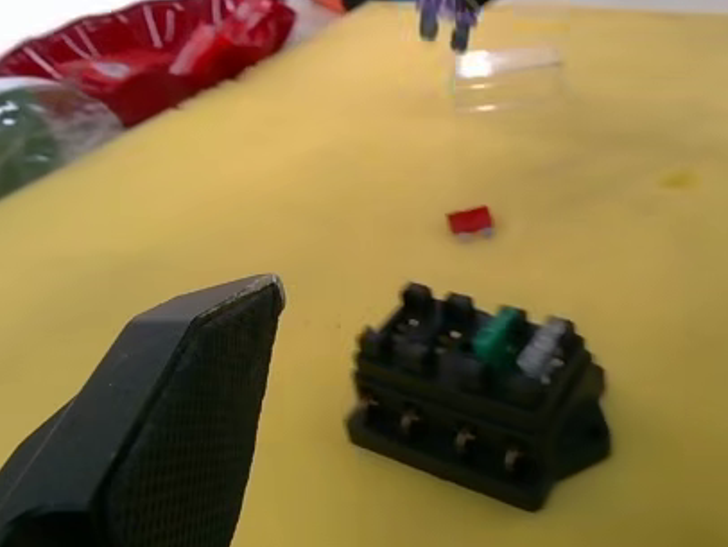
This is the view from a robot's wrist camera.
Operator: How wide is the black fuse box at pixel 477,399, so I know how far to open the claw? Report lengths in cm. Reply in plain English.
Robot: Measured across, the black fuse box at pixel 477,399 comes to 5 centimeters.
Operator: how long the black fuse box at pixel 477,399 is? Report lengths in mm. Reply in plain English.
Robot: Lengthwise, the black fuse box at pixel 477,399 comes in at around 74 millimeters.
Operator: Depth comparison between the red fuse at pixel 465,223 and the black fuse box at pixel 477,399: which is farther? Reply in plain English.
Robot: Between the black fuse box at pixel 477,399 and the red fuse at pixel 465,223, the one that lies farther from the camera is the red fuse.
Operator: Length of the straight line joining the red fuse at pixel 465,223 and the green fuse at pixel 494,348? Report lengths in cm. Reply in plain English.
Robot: The Euclidean distance from the red fuse at pixel 465,223 to the green fuse at pixel 494,348 measures 12 centimeters.
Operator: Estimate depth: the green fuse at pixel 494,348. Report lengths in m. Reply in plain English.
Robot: From the lens, the green fuse at pixel 494,348 is about 0.19 meters away.
